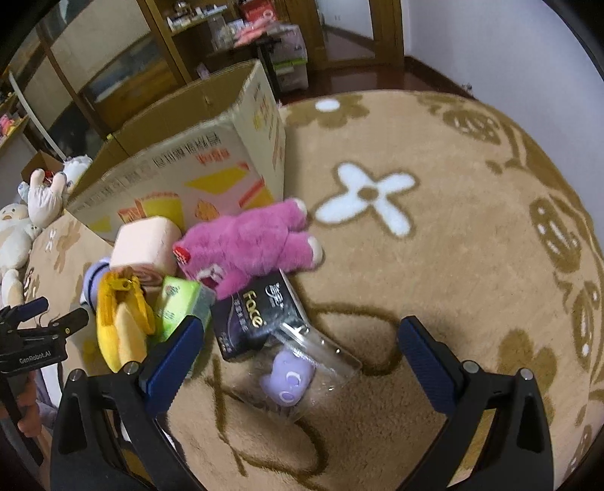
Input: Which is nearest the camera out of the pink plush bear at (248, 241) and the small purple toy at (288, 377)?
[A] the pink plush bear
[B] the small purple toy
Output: B
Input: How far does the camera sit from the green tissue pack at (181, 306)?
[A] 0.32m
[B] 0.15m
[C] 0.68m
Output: B
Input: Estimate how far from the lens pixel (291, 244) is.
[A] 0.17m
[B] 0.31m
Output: A
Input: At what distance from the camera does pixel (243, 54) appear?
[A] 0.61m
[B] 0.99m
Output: B
